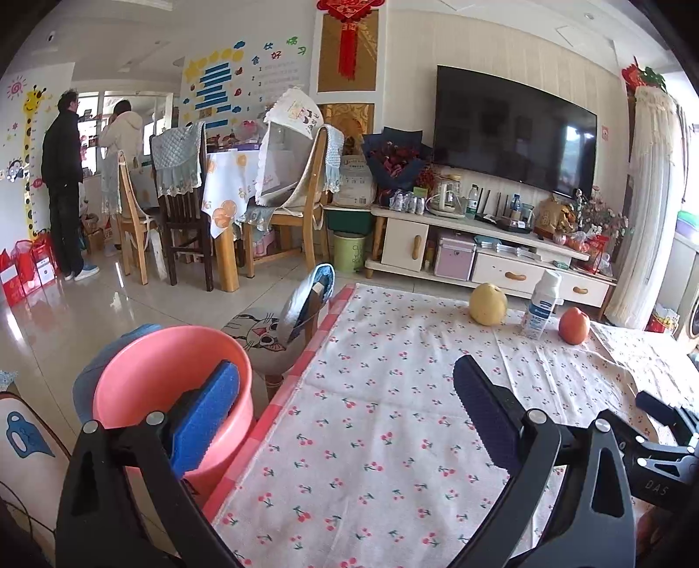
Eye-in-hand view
For this image, determine the depth of the surface at (423,331). [metres] Answer in JSON.
Answer:
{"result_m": 0.45}
Judge whether the surface at (273,154) lies more than 0.61 m away from the camera. Answer in JSON.
Answer:
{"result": true}
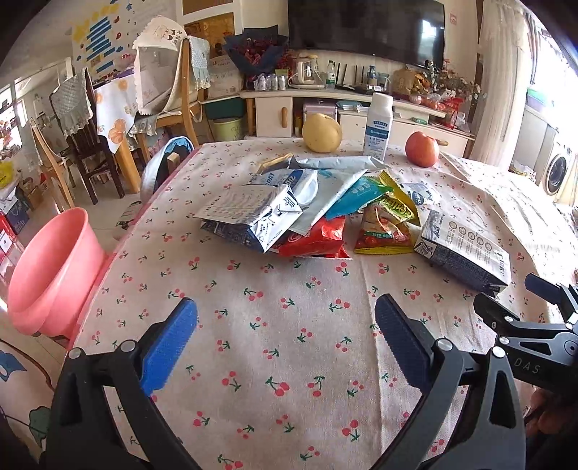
For this image, determine the depth of the surface at (423,276). [metres] Answer in JSON.
Answer:
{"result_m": 0.20}
Judge whether the surface at (107,239) lies more than 0.44 m away from the camera. Answer in JSON.
Answer:
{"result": true}
